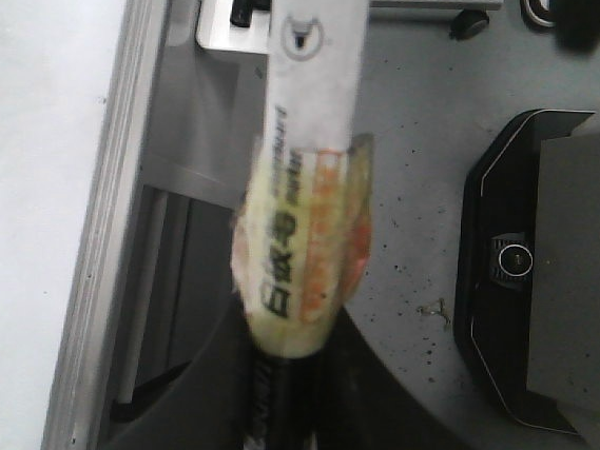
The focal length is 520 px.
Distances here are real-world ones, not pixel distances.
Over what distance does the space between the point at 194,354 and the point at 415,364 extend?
0.607 metres

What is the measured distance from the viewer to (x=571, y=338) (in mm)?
664

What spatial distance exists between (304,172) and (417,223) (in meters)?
0.939

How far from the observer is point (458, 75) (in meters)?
1.022

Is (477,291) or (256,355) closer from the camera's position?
(256,355)

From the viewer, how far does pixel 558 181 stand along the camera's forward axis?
753 millimetres

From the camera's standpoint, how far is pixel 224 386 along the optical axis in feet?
0.266

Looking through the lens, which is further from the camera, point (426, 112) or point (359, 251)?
point (426, 112)

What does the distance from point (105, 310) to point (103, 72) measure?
10.6cm

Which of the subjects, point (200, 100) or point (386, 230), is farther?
point (386, 230)

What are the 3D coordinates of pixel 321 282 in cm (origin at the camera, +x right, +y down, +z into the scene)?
(0.4, 1.1, 9.6)

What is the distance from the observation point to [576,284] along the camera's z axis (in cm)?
67.4

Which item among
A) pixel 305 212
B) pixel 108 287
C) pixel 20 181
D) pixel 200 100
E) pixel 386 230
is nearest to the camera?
pixel 305 212

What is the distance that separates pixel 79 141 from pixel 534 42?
995mm

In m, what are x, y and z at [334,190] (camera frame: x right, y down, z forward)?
(0.006, -0.006, 0.090)

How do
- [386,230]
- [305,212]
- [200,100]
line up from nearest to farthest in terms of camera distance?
[305,212] < [200,100] < [386,230]

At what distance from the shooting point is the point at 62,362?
226mm

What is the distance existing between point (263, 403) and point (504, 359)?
0.810 m

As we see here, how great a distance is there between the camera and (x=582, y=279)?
0.662 m

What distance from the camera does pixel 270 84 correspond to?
0.272 feet

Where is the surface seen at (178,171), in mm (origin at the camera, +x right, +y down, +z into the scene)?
(-87, -39, 369)

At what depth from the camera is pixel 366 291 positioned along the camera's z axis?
3.306ft

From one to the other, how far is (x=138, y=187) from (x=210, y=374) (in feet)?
0.571
